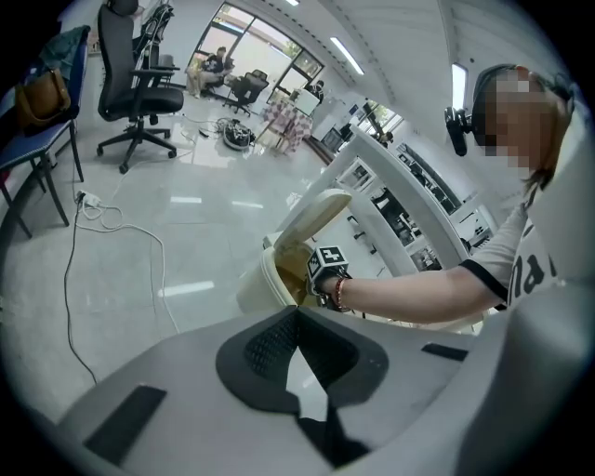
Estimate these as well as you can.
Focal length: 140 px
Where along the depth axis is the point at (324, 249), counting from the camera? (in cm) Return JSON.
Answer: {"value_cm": 34.5}
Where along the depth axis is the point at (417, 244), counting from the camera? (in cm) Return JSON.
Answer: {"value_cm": 283.9}
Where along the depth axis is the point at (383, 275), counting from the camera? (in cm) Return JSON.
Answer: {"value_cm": 181.4}
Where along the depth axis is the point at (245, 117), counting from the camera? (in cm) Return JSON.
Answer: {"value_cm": 256.2}
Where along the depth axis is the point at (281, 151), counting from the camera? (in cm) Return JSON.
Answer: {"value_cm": 228.5}
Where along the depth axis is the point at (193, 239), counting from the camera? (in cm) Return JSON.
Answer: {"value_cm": 65.7}
